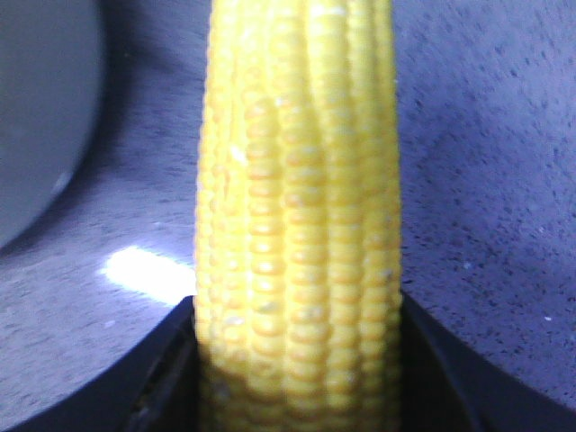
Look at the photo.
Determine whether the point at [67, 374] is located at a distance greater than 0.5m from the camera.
No.

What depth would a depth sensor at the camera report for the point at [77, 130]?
Around 0.22m.

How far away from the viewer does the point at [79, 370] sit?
Around 0.25m.

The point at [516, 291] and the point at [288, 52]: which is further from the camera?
The point at [516, 291].

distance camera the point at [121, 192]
Around 0.26m.

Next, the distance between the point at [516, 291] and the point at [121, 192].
Around 0.22m.

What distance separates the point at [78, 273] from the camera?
Around 0.26m.

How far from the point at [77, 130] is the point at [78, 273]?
Around 0.09m.

